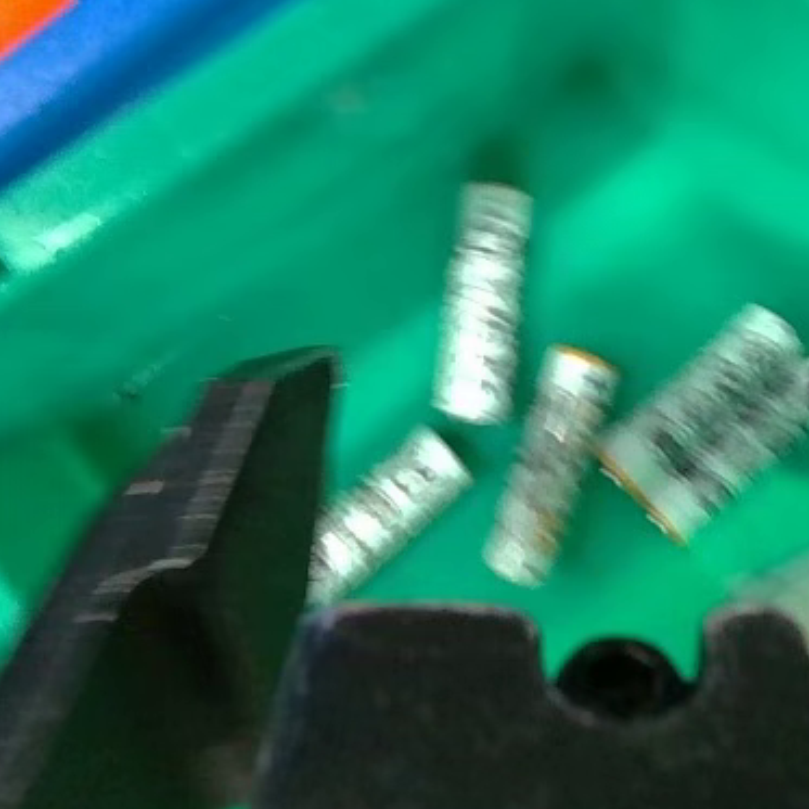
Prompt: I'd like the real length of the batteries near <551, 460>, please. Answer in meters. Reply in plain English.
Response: Tip to tip, the batteries near <551, 460> measures about 0.048 meters.

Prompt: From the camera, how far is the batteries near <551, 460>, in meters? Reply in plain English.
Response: Along the camera's viewing axis, the batteries near <551, 460> is 0.169 meters out.

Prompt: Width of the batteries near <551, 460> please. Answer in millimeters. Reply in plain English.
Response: From the image, the width of the batteries near <551, 460> is estimated at 14 millimeters.

